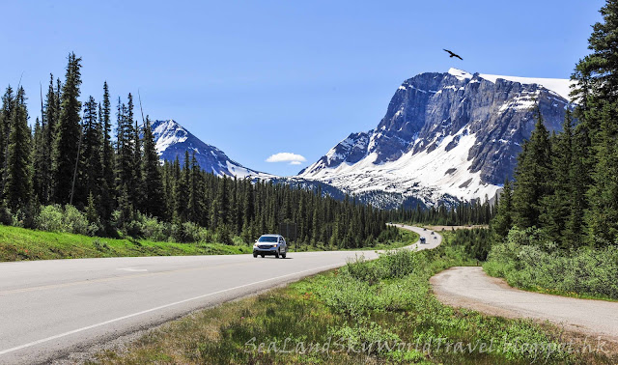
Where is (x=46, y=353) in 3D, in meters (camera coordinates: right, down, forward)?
(-3.68, 2.41, 6.10)

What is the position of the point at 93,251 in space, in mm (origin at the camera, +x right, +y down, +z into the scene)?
(-12785, 4090, 25703)

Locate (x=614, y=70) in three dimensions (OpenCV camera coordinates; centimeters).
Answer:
(2163, -789, 3070)

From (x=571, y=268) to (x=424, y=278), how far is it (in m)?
6.31

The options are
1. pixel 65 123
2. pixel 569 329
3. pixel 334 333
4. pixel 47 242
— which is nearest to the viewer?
pixel 334 333

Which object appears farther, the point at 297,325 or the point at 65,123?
the point at 65,123

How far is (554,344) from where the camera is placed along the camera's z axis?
748cm

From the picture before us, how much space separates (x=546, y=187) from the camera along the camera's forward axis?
39.4m

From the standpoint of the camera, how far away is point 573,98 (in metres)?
37.3

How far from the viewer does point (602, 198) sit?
2456cm

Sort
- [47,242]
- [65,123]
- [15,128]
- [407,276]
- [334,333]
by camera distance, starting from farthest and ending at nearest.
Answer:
[65,123] > [15,128] > [47,242] > [407,276] > [334,333]

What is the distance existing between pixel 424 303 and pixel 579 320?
3831 millimetres

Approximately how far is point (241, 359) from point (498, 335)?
5.39m

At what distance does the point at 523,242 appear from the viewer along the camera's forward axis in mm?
36312

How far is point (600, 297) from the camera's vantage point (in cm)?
1648

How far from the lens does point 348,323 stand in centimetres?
943

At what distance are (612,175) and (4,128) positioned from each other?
6274cm

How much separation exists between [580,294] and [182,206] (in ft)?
220

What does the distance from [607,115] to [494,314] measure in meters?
22.4

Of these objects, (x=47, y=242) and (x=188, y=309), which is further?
(x=47, y=242)

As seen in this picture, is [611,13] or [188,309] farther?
[611,13]

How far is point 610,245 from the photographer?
62.1 ft

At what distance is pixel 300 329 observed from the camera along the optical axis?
27.7 ft
